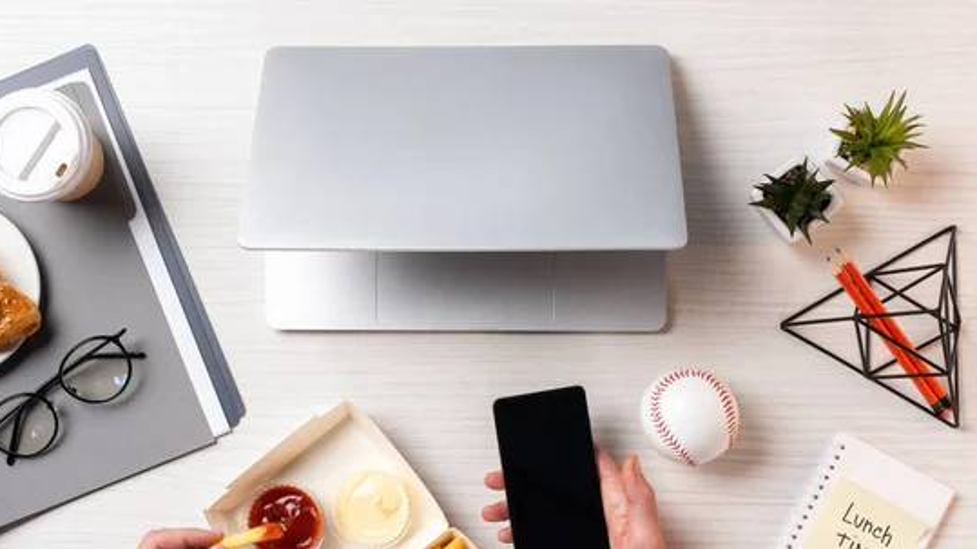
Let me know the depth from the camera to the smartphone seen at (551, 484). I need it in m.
0.814 m
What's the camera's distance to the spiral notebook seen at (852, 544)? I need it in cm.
83.0 cm
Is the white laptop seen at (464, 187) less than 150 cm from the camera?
yes
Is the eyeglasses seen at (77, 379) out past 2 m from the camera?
no
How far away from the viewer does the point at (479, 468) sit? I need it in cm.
85.2 cm
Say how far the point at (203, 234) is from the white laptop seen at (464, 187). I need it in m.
0.254 m
